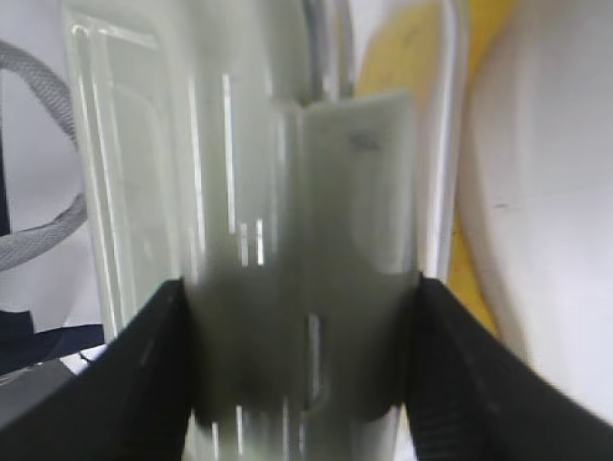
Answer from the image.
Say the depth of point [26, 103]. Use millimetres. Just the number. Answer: 306
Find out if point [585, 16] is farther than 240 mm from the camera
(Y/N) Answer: N
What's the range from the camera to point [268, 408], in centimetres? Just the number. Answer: 10.9
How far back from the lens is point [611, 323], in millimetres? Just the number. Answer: 206
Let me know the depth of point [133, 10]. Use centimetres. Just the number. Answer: 11.2
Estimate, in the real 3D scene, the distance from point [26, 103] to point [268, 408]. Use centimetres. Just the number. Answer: 25.7
